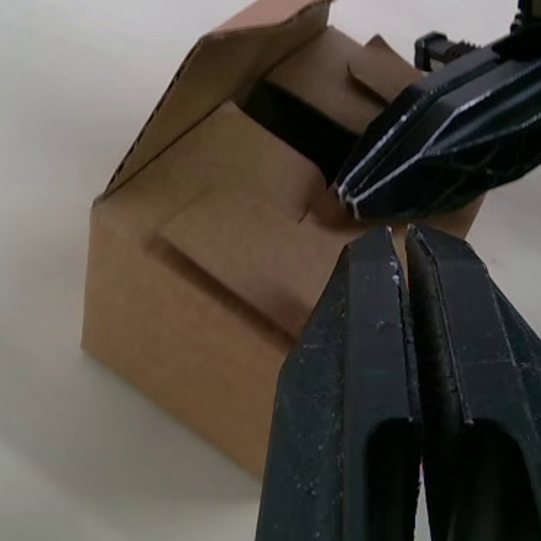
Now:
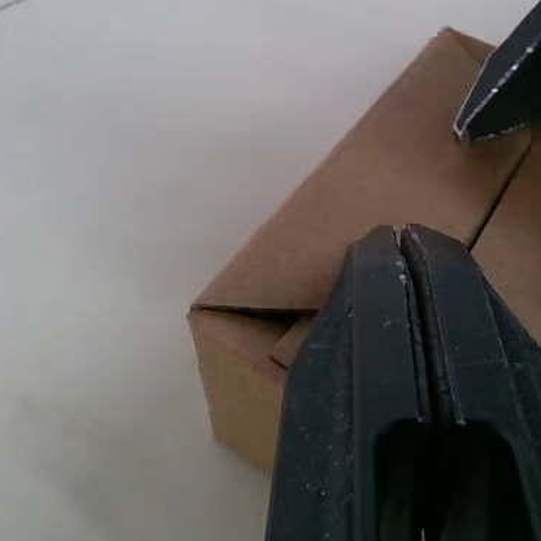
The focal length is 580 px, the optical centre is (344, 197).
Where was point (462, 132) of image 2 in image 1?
moved
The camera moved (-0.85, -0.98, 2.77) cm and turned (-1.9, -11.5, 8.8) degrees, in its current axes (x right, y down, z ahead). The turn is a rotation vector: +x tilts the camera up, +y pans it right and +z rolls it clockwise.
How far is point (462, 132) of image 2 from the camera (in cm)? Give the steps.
In image 1: it moved, so can't triangulate
Depth ≈ 11.9 cm
